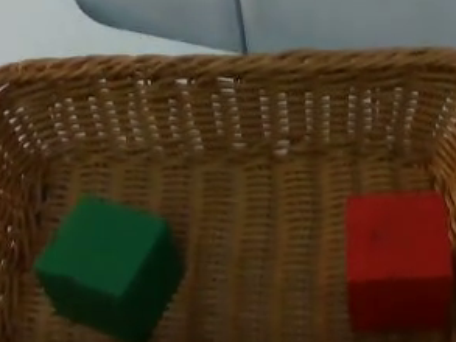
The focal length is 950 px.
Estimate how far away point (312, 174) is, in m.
0.537
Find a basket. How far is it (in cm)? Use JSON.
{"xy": [251, 146], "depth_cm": 54.3}
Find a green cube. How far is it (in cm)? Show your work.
Location: (109, 271)
Opposite edges: (54, 235), (170, 299)
Span in pixels = √((170 − 54)² + (299 − 235)²) = 132 px
Real span ≈ 6.7 cm
Distance from the camera = focal length × real span / span in pixels = 950 × 6.7 / 132 = 48.2 cm
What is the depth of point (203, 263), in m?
0.512
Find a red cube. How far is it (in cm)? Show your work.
Location: (400, 263)
Opposite edges: (399, 193), (399, 330)
Span in pixels = 330 − 193 = 137 px
Real span ≈ 6.8 cm
Distance from the camera = focal length × real span / span in pixels = 950 × 6.8 / 137 = 47.2 cm
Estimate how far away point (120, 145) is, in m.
0.549
